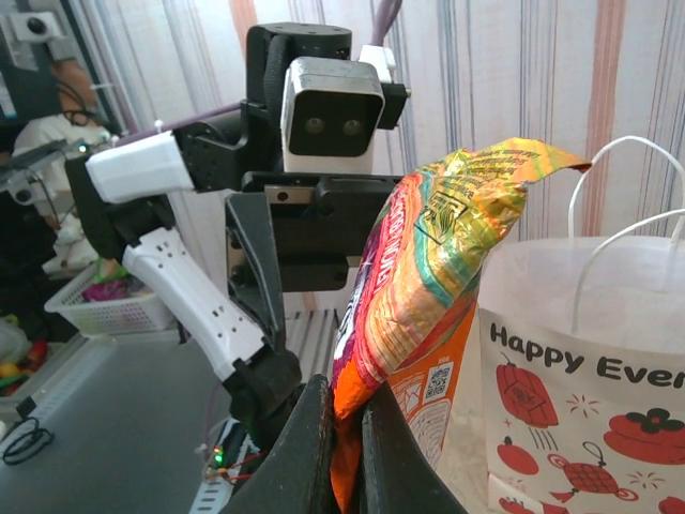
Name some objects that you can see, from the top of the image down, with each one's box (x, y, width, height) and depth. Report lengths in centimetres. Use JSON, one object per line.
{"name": "striped curtain", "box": [72, 0, 613, 283], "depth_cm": 62.9}
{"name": "white gift bag", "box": [478, 176, 207, 338], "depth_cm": 27.9}
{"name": "white plastic basket", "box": [45, 264, 128, 72], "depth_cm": 84.2}

